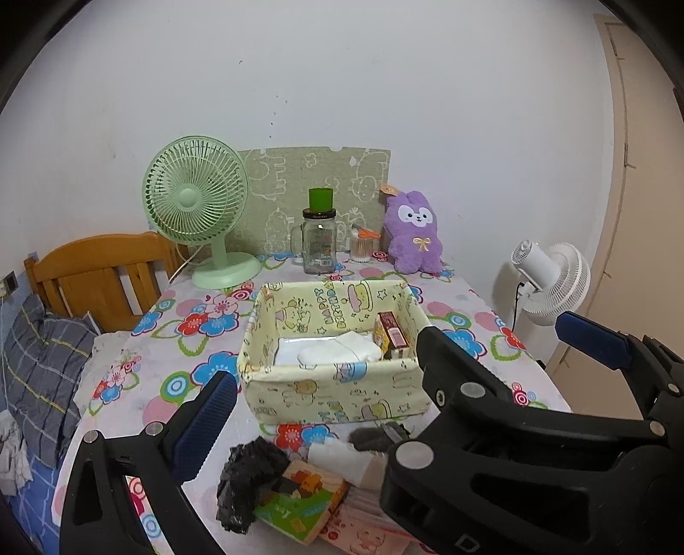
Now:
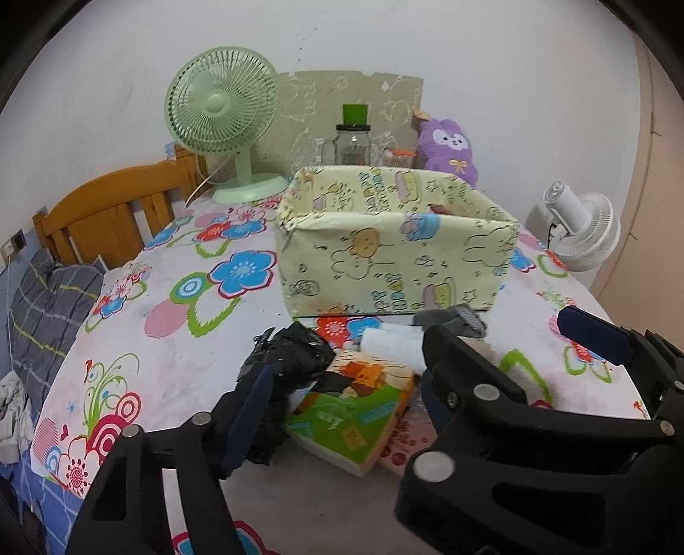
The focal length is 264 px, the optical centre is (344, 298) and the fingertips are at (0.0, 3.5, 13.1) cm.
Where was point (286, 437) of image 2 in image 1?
[256, 518]
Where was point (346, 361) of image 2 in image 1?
[296, 469]
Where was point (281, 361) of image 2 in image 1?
[249, 472]
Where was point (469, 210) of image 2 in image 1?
[411, 325]
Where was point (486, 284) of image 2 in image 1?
[418, 399]
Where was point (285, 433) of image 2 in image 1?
[255, 516]
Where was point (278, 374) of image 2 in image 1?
[247, 481]
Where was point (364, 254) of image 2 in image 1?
[307, 392]
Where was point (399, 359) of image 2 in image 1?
[334, 469]
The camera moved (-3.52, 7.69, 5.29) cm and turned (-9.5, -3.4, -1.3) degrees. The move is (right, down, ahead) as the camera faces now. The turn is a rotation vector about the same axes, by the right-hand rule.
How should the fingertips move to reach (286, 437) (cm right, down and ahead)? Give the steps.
Match in image 1: (256, 518)
Lens distortion: too large to triangulate
Depth: about 13.7 cm
Right of the camera: about -3.4 cm
Down from the camera: about 8.2 cm
Offset = (right, down, depth) - fingertips = (-3.4, 8.2, 13.7) - (0.0, 3.5, 13.1) = (-3.4, 4.7, 0.6) cm
Is that point where the fingertips would close? no
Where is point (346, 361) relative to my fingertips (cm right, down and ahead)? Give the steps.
Match in image 1: (296, 469)
Lens distortion: too large to triangulate
Depth: about 16.8 cm
Right of the camera = (x - centre x) * depth / focal length = (346 - 344) * 16.8 / 264 = 0.1 cm
Down from the camera = (y - centre y) * depth / focal length = (361 - 298) * 16.8 / 264 = 4.0 cm
Offset = (right, down, depth) - fingertips = (0.1, 4.0, 16.8) - (0.0, 3.5, 13.1) = (0.1, 0.5, 3.7) cm
Is that point where the fingertips would close? no
